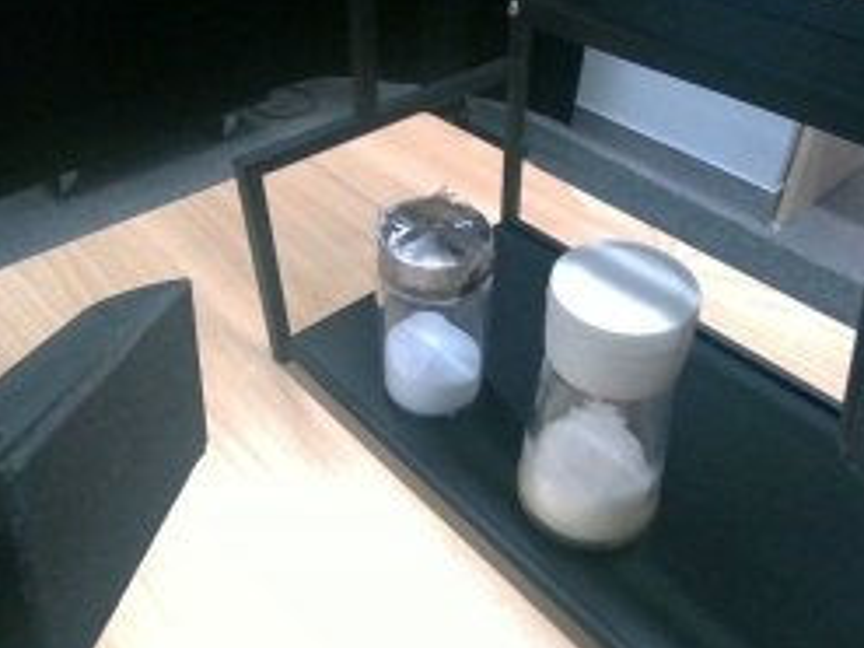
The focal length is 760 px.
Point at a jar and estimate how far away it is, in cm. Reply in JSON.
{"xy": [624, 288], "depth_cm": 28.2}
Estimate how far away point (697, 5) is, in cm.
35.9
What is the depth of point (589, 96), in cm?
198.7
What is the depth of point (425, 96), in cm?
43.0
